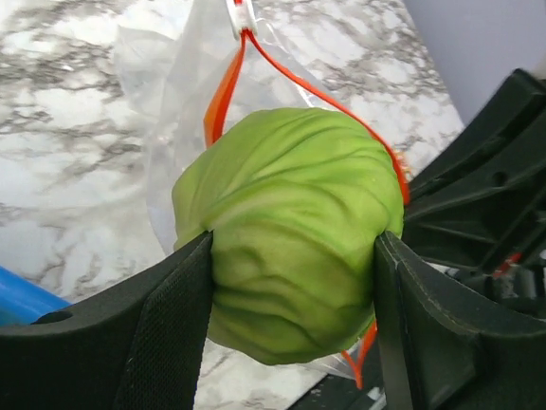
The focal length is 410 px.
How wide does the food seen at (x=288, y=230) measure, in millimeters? 81 millimeters
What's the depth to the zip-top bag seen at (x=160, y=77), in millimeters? 446 millimeters
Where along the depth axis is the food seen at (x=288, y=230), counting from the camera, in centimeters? 12.2 centimeters
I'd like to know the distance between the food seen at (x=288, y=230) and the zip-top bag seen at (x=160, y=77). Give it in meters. 0.385 meters
